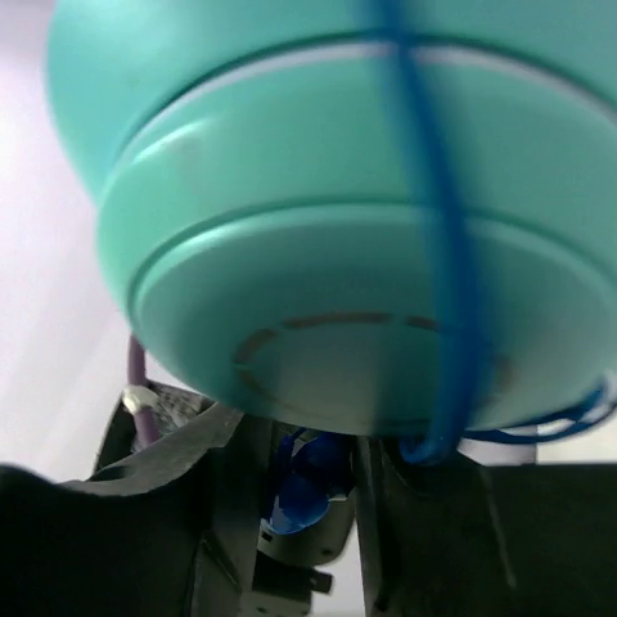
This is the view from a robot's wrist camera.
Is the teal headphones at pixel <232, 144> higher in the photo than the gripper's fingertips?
Yes.
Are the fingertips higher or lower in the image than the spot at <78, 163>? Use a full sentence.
The fingertips are lower in the image.
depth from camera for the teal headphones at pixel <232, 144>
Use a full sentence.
From where the picture was taken, the teal headphones at pixel <232, 144> are about 56 mm away.
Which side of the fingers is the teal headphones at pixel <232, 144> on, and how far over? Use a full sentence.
The left/right displacement of the teal headphones at pixel <232, 144> relative to the tool tip is 6 mm to the left.
